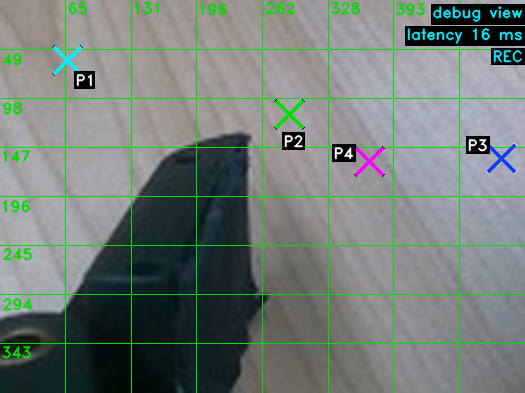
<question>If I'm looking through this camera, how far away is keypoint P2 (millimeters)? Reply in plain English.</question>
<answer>From the viewpoint of this photo, keypoint P2 is 123 mm away.</answer>
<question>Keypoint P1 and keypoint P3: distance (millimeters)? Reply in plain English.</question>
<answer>Straight-line distance, keypoint P1 to keypoint P3: 72 mm.</answer>
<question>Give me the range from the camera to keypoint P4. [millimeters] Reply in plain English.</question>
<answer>Looking through the camera, keypoint P4 is about 118 mm away.</answer>
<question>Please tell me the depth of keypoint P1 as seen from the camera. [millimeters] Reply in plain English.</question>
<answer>The distance between the camera and keypoint P1 comes out to 133 mm.</answer>
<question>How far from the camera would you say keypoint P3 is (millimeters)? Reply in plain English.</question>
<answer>The distance from the camera to keypoint P3 is 115 mm.</answer>
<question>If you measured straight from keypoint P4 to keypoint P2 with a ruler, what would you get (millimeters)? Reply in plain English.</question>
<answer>The Euclidean distance from keypoint P4 to keypoint P2 measures 15 mm.</answer>
